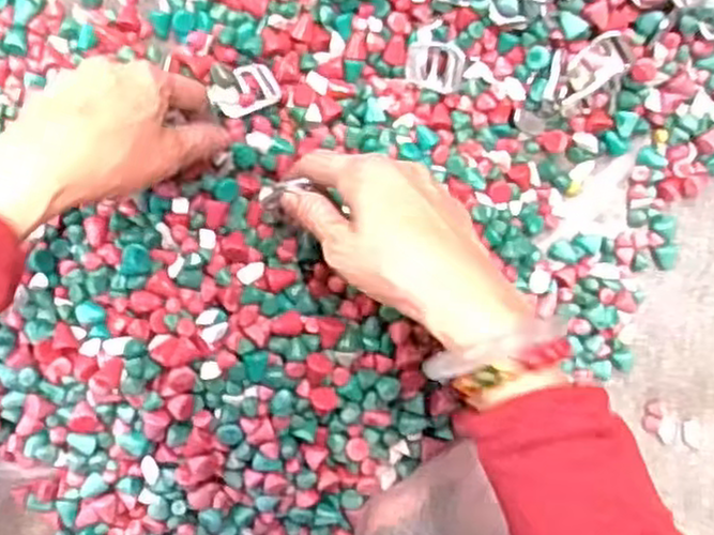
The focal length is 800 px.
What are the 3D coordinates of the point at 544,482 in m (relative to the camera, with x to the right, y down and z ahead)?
(0.073, 0.084, 0.321)

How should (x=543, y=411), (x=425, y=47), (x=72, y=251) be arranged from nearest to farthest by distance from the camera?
1. (x=543, y=411)
2. (x=72, y=251)
3. (x=425, y=47)

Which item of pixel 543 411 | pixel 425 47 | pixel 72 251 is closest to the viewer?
pixel 543 411

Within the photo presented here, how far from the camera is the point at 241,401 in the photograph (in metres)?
0.437

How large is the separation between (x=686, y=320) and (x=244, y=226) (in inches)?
11.55

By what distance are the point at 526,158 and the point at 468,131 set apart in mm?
45

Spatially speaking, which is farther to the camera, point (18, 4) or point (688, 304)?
point (688, 304)

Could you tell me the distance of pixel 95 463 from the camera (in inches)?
17.47

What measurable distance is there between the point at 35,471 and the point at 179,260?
0.496 ft

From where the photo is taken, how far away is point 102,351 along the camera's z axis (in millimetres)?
424

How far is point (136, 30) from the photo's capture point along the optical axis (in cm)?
47.9

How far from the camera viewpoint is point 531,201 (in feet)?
1.690

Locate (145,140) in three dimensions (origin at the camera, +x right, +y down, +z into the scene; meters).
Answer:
(-0.099, -0.059, 0.364)

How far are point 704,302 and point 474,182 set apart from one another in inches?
6.79

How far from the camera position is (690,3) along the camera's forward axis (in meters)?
0.468

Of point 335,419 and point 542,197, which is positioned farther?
point 542,197

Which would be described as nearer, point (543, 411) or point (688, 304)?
point (543, 411)

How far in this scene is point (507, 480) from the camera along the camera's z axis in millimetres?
330

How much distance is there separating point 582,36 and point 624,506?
11.36 inches

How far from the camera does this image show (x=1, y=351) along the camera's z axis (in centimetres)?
43.3

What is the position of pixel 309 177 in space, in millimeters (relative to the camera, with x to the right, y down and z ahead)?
(-24, -47, 408)

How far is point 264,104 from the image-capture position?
1.531ft

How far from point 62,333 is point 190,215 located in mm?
95
